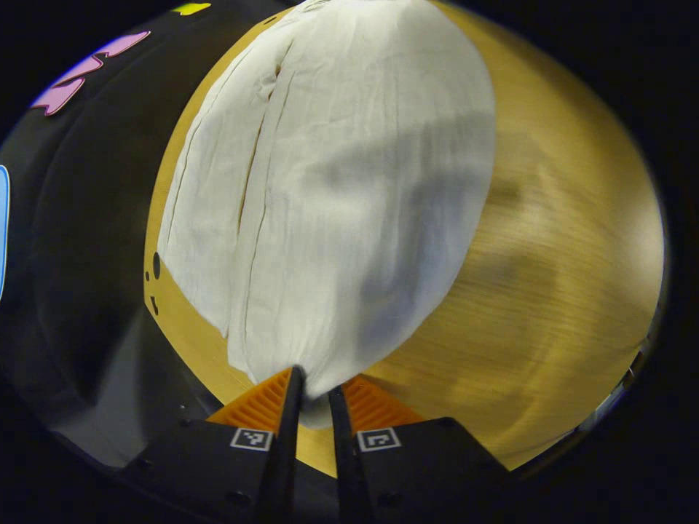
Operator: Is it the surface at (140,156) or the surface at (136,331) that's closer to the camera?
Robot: Depth-wise, of the surface at (140,156) and the surface at (136,331), the nearer is the surface at (140,156).
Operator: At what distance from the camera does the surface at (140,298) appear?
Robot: From the lens, the surface at (140,298) is about 0.360 m away.
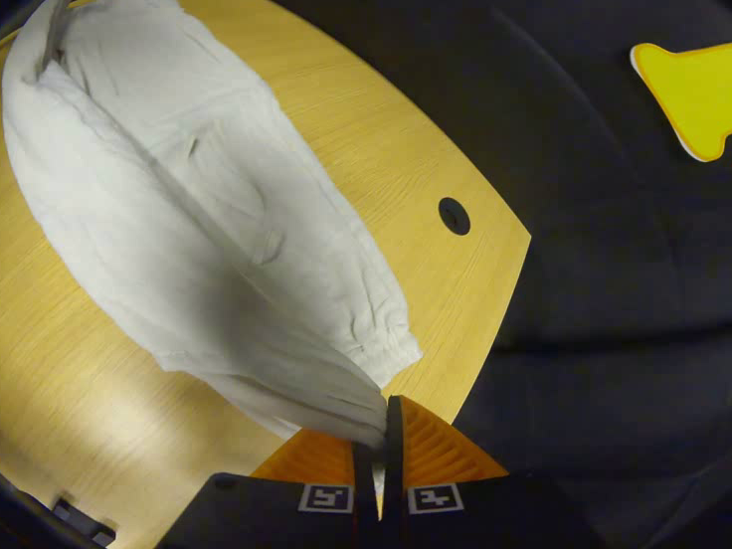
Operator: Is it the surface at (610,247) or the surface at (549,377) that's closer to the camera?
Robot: Depth-wise, of the surface at (610,247) and the surface at (549,377), the nearer is the surface at (610,247).
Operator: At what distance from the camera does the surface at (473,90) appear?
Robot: From the lens, the surface at (473,90) is about 0.355 m away.
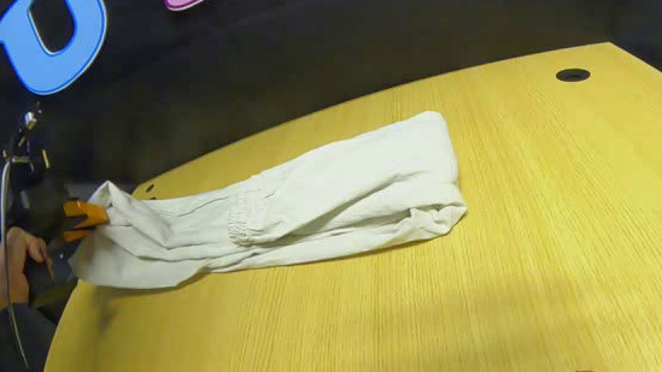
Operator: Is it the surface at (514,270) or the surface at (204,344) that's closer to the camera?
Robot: Depth-wise, of the surface at (514,270) and the surface at (204,344), the nearer is the surface at (514,270).
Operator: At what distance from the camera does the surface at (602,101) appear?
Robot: From the lens, the surface at (602,101) is about 0.411 m away.
